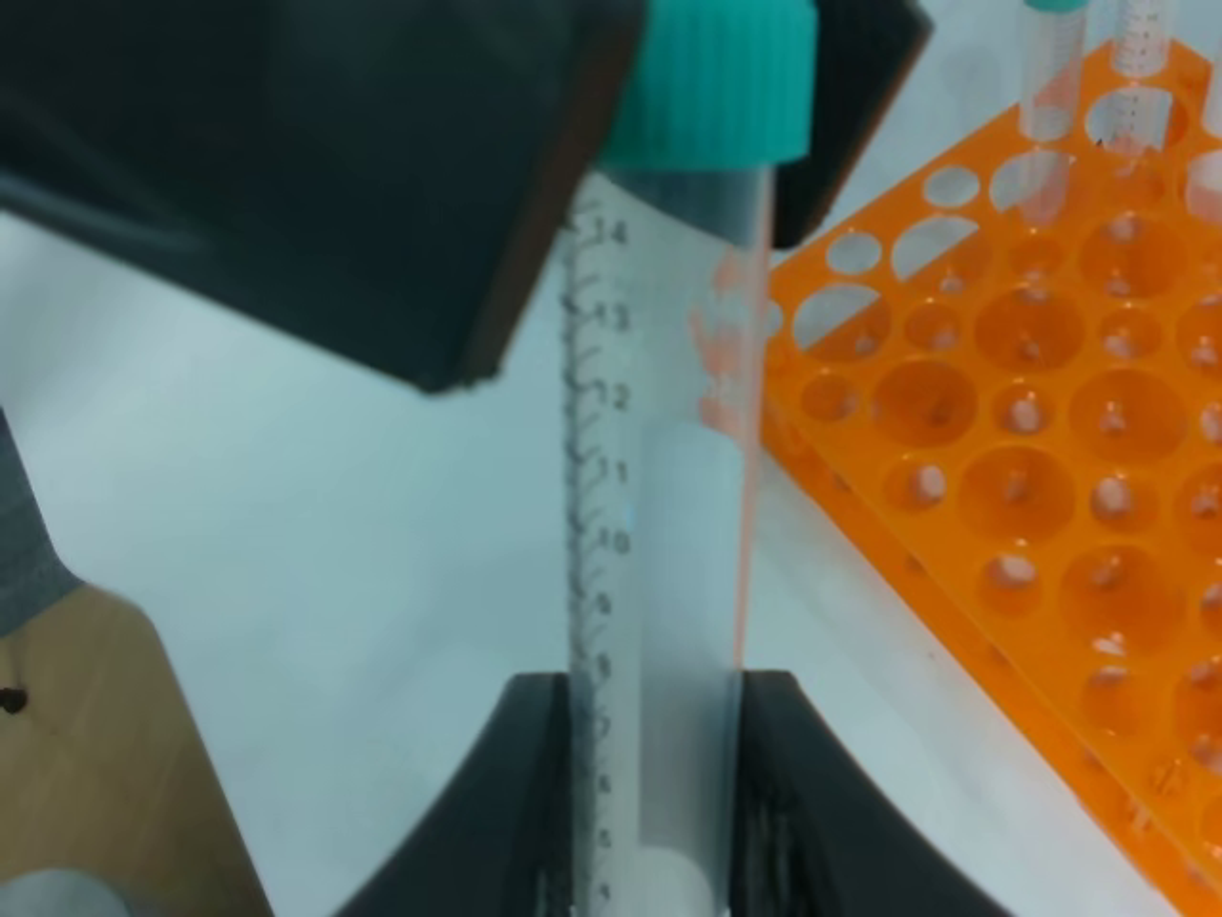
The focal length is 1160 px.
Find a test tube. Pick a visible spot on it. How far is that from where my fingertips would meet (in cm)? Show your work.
Where the fingertips would meet: at (639, 749), depth: about 12.0 cm
Test tube: at (1045, 39), depth: about 32.9 cm
Forward = object depth - fingertip depth = 32.9 - 12.0 = 20.9 cm
Right of the fingertips: about 11.8 cm
Down from the fingertips: about -14.8 cm
Straight-line distance = sqrt(forward^2 + right^2 + down^2) = sqrt(20.9^2 + 11.8^2 + (-14.8)^2) = 28.2 cm
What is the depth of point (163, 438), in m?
0.451
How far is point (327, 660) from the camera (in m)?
0.393
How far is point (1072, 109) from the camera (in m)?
0.358
